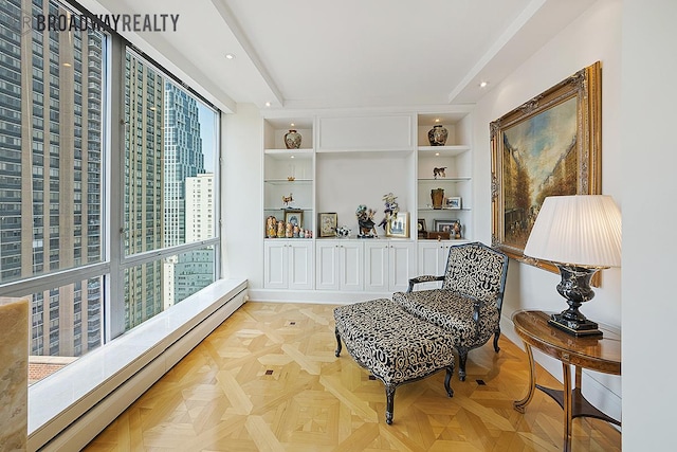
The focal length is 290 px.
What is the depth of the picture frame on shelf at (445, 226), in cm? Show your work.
Edges: (434, 221), (457, 222)
Actual size ≈ 33.7 cm
Size in the image = √((457 - 434)² + (222 - 221)²) = 23 px
Distance = focal length · actual size / size in the image = 290 · 33.7 / 23 = 424.9 cm
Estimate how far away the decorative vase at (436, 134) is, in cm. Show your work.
Edges: (437, 124), (437, 146)
Actual size ≈ 30.2 cm
Size in the image = 146 - 124 = 22 px
Distance = focal length · actual size / size in the image = 290 · 30.2 / 22 = 398.1 cm
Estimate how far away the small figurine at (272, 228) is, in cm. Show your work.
Edges: (271, 215), (271, 238)
Actual size ≈ 33.2 cm
Size in the image = 238 - 215 = 23 px
Distance = focal length · actual size / size in the image = 290 · 33.2 / 23 = 418.6 cm
